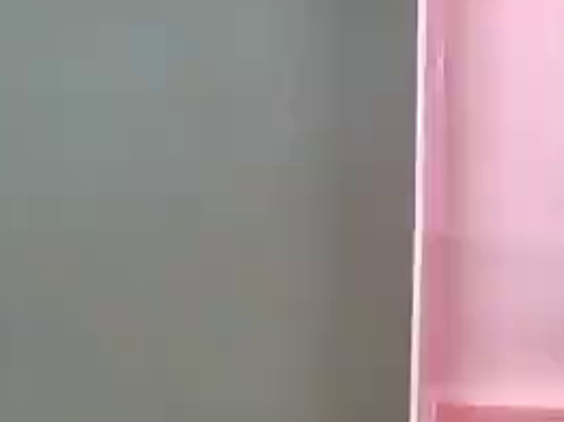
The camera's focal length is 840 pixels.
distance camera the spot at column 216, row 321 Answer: 61.6 cm
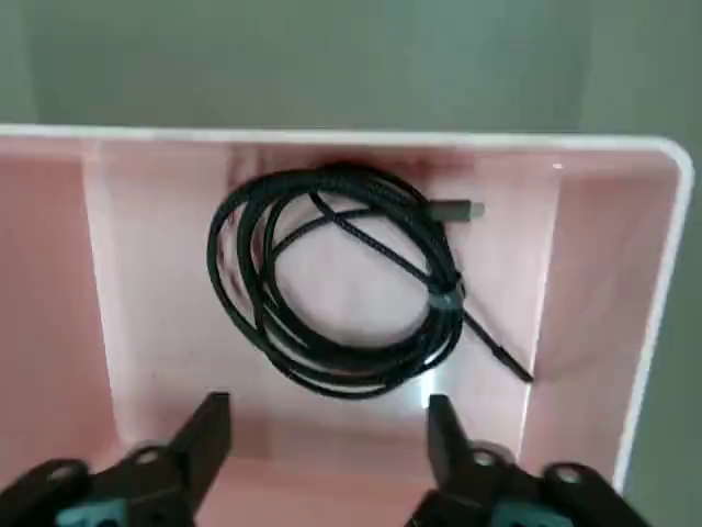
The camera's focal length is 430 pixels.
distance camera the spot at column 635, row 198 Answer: 16.3 cm
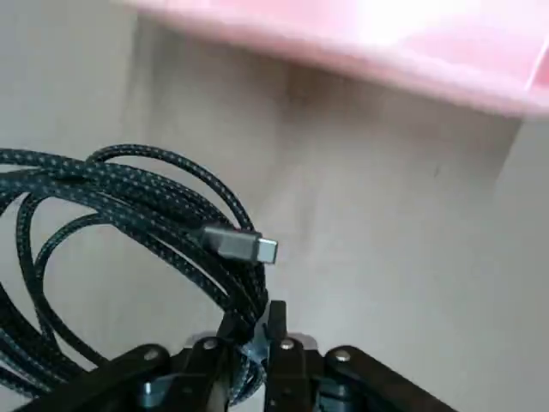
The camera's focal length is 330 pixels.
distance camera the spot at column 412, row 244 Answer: 29.6 cm
